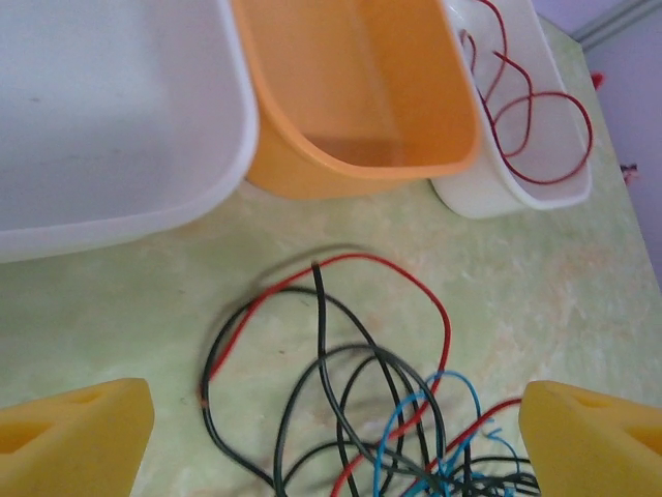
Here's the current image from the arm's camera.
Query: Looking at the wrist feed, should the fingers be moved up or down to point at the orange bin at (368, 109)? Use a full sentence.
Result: Seen from the hand camera, aiming at the orange bin calls for a shift up.
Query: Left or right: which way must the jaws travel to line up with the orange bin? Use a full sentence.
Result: The side of the gripper that the orange bin is on is the right.
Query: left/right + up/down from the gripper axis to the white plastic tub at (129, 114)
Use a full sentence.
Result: In the plane normal to the approach direction, the tool must move to align with the white plastic tub at (129, 114) by 10 centimeters left and 3 centimeters up.
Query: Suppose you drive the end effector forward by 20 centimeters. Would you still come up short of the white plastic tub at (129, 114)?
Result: nope
